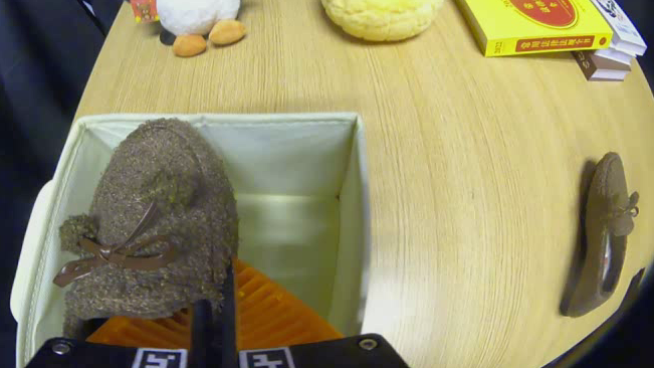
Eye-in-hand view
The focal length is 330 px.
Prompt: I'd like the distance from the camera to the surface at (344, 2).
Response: 34.5 cm

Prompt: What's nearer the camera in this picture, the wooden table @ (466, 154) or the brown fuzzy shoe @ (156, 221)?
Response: the brown fuzzy shoe

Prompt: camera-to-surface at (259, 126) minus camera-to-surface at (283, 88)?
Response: -20.9 cm

